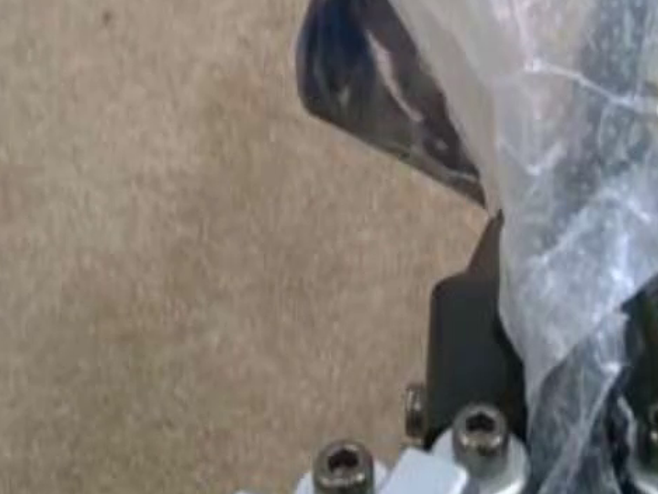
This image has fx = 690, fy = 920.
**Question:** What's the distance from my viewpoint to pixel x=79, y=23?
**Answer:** 17.6 inches.

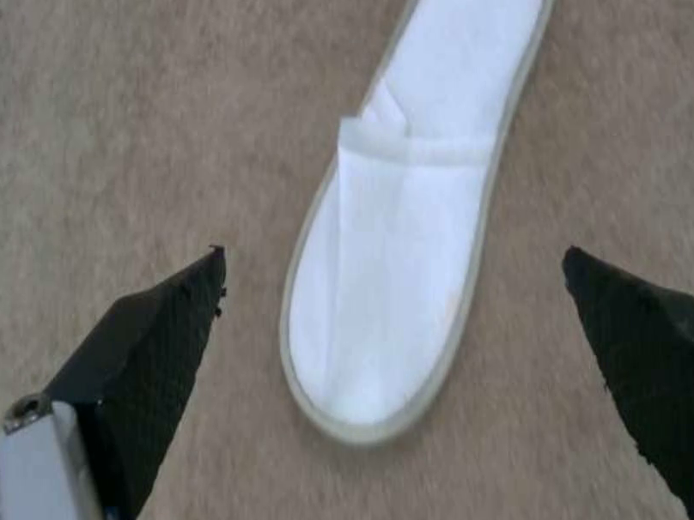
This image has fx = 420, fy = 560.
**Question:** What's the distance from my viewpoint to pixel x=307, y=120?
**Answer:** 12.0 inches.

